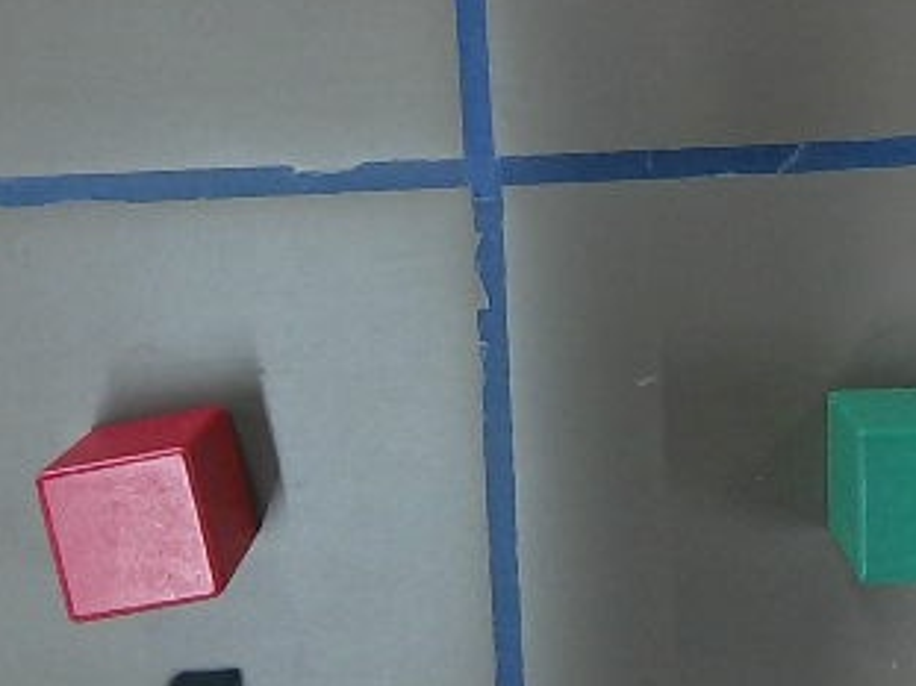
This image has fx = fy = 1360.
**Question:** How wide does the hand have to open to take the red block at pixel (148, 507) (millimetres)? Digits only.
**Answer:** 65

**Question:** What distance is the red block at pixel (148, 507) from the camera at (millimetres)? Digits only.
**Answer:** 419

